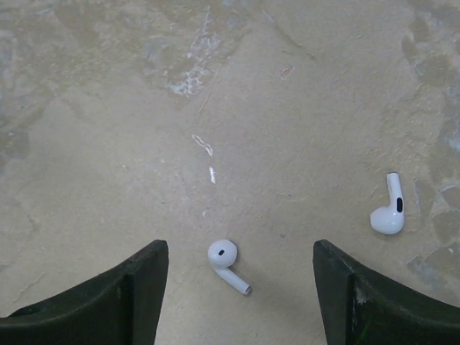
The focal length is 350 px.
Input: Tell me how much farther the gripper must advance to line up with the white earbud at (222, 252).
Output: 20 mm.
